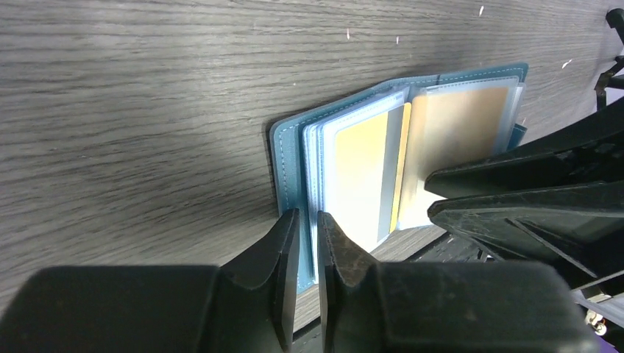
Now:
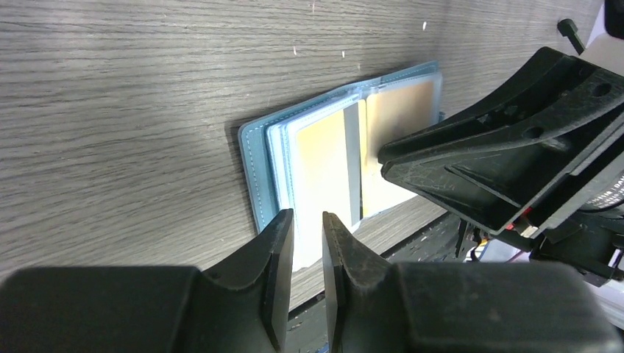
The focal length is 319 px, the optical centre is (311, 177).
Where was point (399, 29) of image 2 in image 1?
[456, 13]
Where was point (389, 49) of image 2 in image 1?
[443, 36]
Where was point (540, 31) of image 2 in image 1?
[589, 22]
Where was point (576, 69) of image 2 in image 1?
moved
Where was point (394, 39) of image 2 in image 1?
[450, 25]
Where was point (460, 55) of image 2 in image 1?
[510, 46]
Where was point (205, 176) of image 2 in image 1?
[242, 177]
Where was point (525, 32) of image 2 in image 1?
[575, 22]
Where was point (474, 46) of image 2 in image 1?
[525, 36]
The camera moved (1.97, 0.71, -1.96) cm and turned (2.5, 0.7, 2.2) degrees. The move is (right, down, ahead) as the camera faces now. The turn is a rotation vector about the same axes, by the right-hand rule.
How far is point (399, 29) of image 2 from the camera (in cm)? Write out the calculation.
Match in image 1: (456, 13)
Lens distortion: small
Corrected for the turn = (456, 13) rotated by (-2.5, -0.7, -2.2) degrees = (442, 26)
Shift in x = 442 - 399 = 43 px
Pixels from centre = 442 - 311 = 131 px
Depth = (focal length × move right - pixels from centre × move ahead) / shift = (319 × 1.97 - 131 × (-1.96)) / 43 = (628.43 - (-256.76)) / 43 = 885.19 / 43 = 20.6 cm
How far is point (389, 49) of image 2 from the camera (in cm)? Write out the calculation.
Match in image 1: (443, 36)
Lens distortion: small
Corrected for the turn = (443, 36) rotated by (-2.5, -0.7, -2.2) degrees = (431, 48)
Shift in x = 431 - 389 = 42 px
Pixels from centre = 431 - 311 = 120 px
Depth = (focal length × move right - pixels from centre × move ahead) / shift = (319 × 1.97 - 120 × (-1.96)) / 42 = (628.43 - (-235.2)) / 42 = 863.63 / 42 = 20.6 cm
